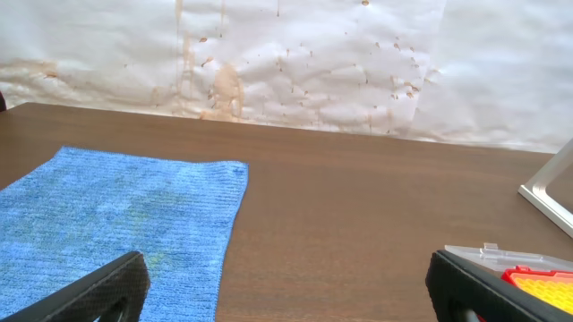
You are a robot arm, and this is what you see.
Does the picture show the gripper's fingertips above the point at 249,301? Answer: Yes.
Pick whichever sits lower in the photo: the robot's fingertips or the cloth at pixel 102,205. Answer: The robot's fingertips.
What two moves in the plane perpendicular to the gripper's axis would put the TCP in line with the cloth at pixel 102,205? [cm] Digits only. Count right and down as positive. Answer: -23.2, 13.1
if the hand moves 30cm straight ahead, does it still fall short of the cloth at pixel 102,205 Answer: No.
